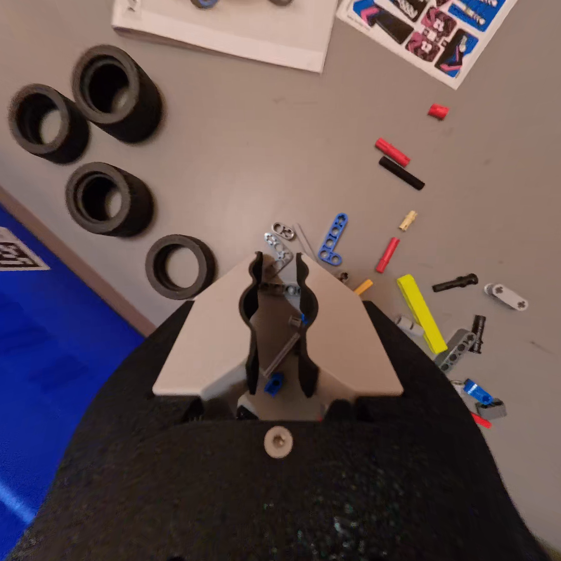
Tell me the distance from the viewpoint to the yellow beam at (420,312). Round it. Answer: 0.15 m.
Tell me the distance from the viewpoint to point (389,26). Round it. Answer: 0.14 m.
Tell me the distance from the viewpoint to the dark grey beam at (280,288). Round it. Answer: 0.16 m.
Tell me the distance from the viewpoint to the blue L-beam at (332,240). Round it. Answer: 0.15 m.
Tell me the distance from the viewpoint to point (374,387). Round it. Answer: 0.06 m.
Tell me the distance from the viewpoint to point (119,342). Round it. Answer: 0.15 m.
